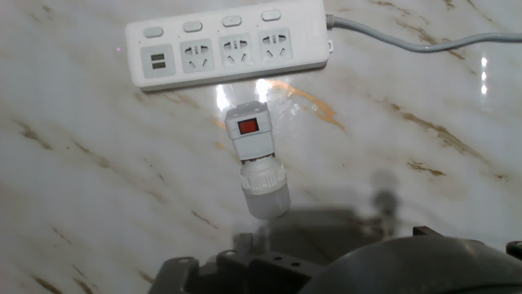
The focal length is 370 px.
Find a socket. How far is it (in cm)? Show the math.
Pixel: (196, 49)
Edges: (181, 58), (212, 54)
Apparent size = sqrt((212 - 181)^2 + (58 - 54)^2) = 31 px
True size ≈ 3.3 cm
Depth = focal length * true size / apparent size = 370 * 3.3 / 31 = 39.4 cm
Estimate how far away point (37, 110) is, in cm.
42.3
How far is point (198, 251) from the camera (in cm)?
42.7
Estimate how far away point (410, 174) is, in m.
0.427
